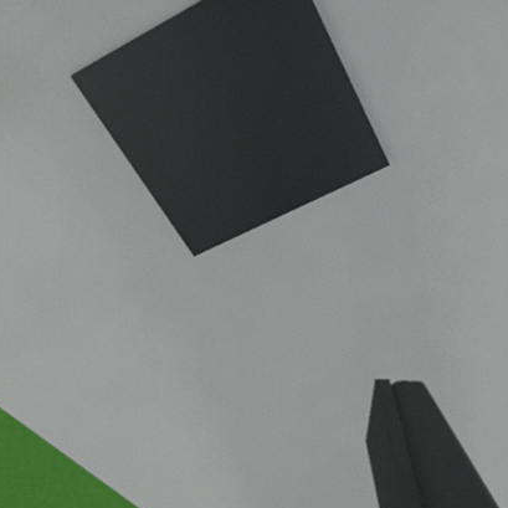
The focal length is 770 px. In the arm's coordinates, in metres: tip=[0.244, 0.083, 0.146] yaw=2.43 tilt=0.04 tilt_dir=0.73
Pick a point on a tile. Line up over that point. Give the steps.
Tile: pixel (234, 114)
Spot straight below the gripper: (206, 78)
Gap right in the picture ~ 0.010 m
Gap up in the picture ~ -0.013 m
Picture right, in the arm's axes = (cos(yaw), sin(yaw)) = (cos(2.43), sin(2.43)) = (-0.757, 0.653)
Picture up, in the arm's axes = (-sin(yaw), cos(yaw)) = (-0.653, -0.757)
Move = gap right * picture right + gap up * picture up = 0.010 * (-0.757, 0.653) + (-0.013) * (-0.653, -0.757) = (0.001, 0.016) m
New position = tip + move = (0.244, 0.083) + (0.001, 0.016) = (0.245, 0.099) m
Distance to move = sqrt(0.001**2 + 0.016**2) = 0.016 m
Lined up before the move (within 0.02 m)? 0.016 < 0.02, so yes
